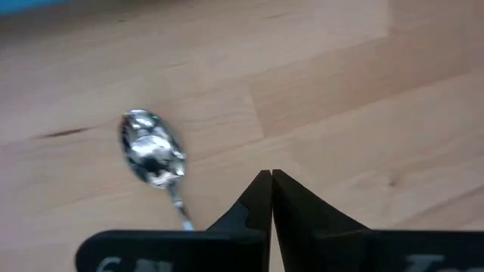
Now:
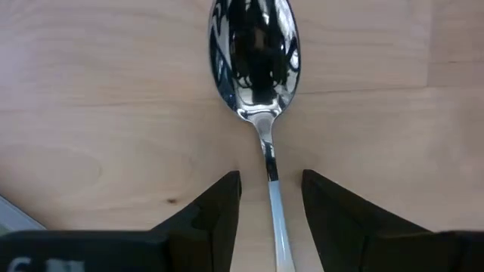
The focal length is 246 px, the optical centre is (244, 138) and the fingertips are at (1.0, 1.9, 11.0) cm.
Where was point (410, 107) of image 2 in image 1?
[260, 151]
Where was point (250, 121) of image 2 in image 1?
[162, 187]
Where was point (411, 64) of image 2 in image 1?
[251, 128]
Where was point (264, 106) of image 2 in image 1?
[168, 177]
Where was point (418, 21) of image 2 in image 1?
[246, 104]
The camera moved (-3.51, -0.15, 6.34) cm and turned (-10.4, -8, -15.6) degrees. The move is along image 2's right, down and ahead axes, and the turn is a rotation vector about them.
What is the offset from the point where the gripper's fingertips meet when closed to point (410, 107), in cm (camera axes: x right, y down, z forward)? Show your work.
Same point in image 1: (260, 151)
Lens distortion: small
Without the rotation = (260, 151) rotated by (10.4, 8, 15.6) degrees = (297, 115)
Parallax in x = 297 - 410 = -113 px
Pixels from centre = 297 - 244 = 53 px
Depth = (focal length × move right - pixels from centre × move ahead) / parallax = (246 × (-3.51) - 53 × 6.34) / (-113) = (-863.46 - 336.02) / (-113) = -1199.48 / (-113) = 10.6 cm
Right of the camera ≈ 7.3 cm
Down from the camera ≈ -1.3 cm
From the fingertips = (right, down, depth) - fingertips = (7.3, -1.3, 10.6) - (1.0, 1.9, 11.0) = (6.3, -3.2, -0.4) cm
Between the fingers? no
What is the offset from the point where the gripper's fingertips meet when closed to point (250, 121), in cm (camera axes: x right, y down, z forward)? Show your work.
Same point in image 1: (162, 187)
Lens distortion: small
Without the rotation = (162, 187) rotated by (10.4, 8, 15.6) degrees = (195, 123)
Parallax in x = 195 - 250 = -55 px
Pixels from centre = 195 - 244 = -49 px
Depth = (focal length × move right - pixels from centre × move ahead) / parallax = (246 × (-3.51) - (-49) × 6.34) / (-55) = (-863.46 - (-310.66)) / (-55) = -552.8 / (-55) = 10.1 cm
Right of the camera = (x - centre x) × depth / focal length = (250 - 244) × 10.1 / 246 = 0.2 cm
Down from the camera = (y - centre y) × depth / focal length = (121 - 138) × 10.1 / 246 = -0.7 cm
From the fingertips = (right, down, depth) - fingertips = (0.2, -0.7, 10.1) - (1.0, 1.9, 11.0) = (-0.8, -2.6, -0.9) cm
Between the fingers? no
